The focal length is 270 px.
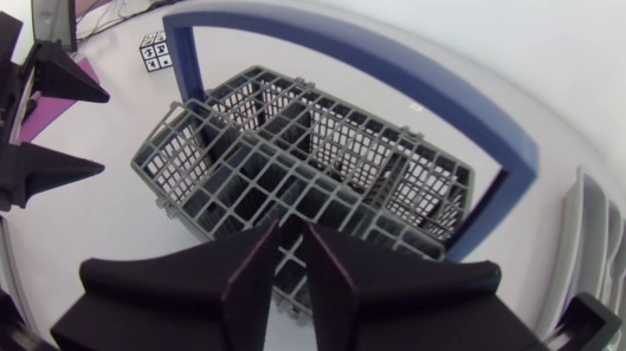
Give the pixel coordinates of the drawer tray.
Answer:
[604, 247]

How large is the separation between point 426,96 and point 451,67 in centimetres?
50.6

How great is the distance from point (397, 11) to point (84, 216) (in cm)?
72.9

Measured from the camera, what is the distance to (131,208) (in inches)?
10.78

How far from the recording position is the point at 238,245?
0.072 metres

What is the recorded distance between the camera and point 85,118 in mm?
361

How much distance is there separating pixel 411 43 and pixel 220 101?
1.595 ft

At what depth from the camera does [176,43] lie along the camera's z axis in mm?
145

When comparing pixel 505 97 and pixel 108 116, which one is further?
pixel 505 97

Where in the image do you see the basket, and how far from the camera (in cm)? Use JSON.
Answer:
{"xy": [282, 182], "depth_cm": 15.9}

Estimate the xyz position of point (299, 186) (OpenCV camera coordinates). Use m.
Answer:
(-0.008, 0.006, 0.162)

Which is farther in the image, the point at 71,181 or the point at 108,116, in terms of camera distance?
the point at 108,116

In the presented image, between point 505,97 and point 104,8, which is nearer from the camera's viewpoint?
point 505,97

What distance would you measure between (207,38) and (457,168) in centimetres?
55.7

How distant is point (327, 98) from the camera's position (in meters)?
0.209

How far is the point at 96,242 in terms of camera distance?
24.2 centimetres

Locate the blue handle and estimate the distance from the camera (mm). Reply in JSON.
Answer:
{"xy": [400, 70], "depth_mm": 74}

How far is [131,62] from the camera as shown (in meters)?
0.465

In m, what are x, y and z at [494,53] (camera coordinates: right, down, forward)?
(0.412, -0.260, 0.456)

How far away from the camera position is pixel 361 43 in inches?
3.06
